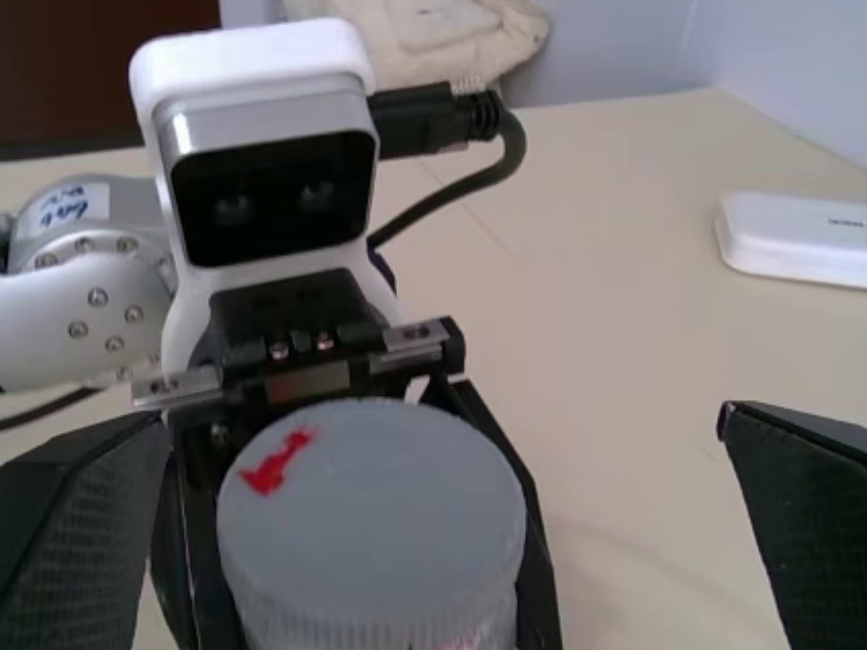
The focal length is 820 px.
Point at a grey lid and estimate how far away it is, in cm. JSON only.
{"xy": [369, 512], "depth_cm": 12.4}
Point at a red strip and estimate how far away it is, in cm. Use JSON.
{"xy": [264, 481], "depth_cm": 12.8}
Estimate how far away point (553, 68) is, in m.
1.196
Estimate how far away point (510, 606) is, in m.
0.127
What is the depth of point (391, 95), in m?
0.182
